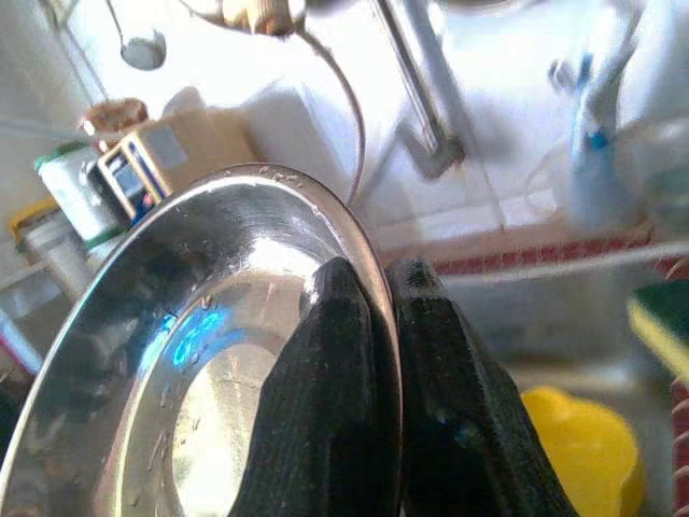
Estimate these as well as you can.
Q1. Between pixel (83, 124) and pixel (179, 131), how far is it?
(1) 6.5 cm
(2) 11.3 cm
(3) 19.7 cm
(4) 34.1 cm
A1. (3) 19.7 cm

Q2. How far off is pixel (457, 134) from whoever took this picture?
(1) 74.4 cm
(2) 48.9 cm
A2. (2) 48.9 cm

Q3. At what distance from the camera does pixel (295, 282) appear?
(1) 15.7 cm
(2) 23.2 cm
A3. (1) 15.7 cm

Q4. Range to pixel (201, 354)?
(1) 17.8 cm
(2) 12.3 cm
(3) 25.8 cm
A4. (1) 17.8 cm

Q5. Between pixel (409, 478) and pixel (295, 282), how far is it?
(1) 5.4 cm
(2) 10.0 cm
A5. (2) 10.0 cm

